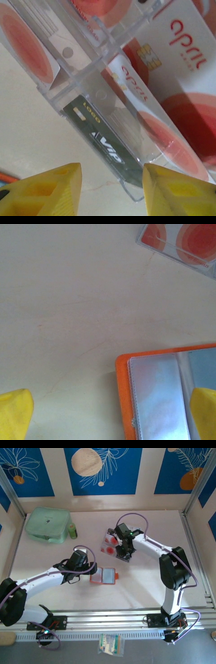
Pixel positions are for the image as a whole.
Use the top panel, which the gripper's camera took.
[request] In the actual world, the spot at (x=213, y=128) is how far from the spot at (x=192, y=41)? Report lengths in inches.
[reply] I get 1.6 inches.
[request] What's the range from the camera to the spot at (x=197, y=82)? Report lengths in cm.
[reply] Roughly 6.9 centimetres.
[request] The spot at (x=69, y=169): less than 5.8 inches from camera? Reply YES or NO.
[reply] YES
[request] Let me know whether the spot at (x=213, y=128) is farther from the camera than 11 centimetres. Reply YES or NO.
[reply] NO
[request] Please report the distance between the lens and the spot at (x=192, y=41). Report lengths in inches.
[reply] 2.4 inches from the camera.
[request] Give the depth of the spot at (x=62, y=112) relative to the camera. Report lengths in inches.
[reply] Roughly 5.6 inches from the viewpoint.
